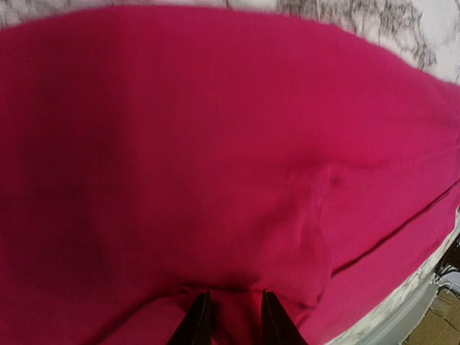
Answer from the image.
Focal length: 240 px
### In gripper-forward terms, how far away is the red garment seen at (x=190, y=150) from the tips?
Approx. 22 mm

### Hey, is the hand aimed at the red garment seen at (x=190, y=150) to within about 25 mm?
No

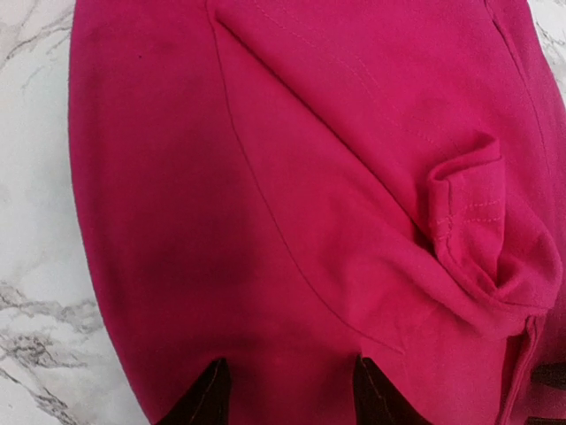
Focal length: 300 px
### In gripper-forward terms, how far away is the red garment seen at (x=319, y=183) from the tips?
Approx. 31 mm

### Hey, is the hand aimed at the red garment seen at (x=319, y=183) to within about 44 mm?
No

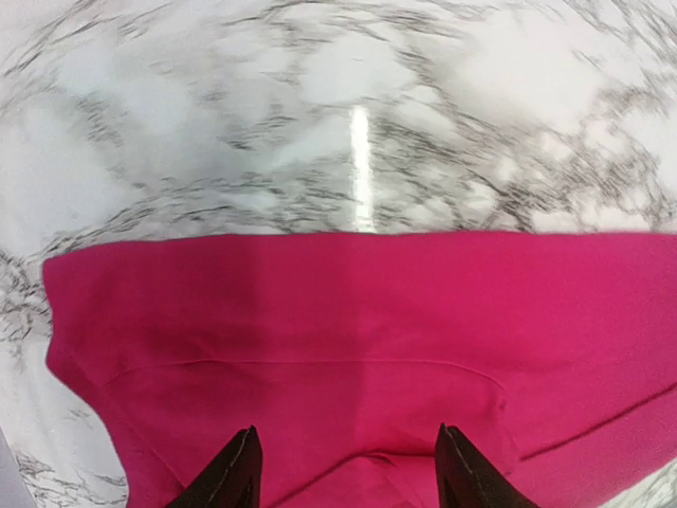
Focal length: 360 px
### In gripper-forward terms, how far away is the red garment seen at (x=340, y=343) from the tips?
Approx. 75 mm

### Hey, is the hand aimed at the red garment seen at (x=340, y=343) to within about 40 mm?
Yes

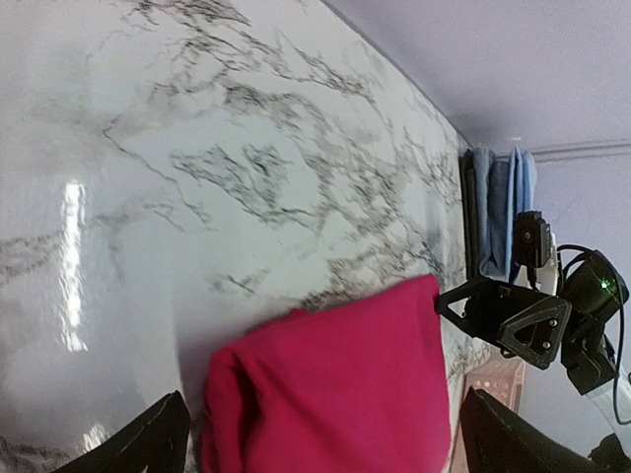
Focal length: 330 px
### In gripper-forward terms, how far away is the red garment seen at (x=338, y=389) from the tips?
Approx. 67 mm

### Hey, is the hand aimed at the red garment seen at (x=338, y=389) to within about 30 mm?
No

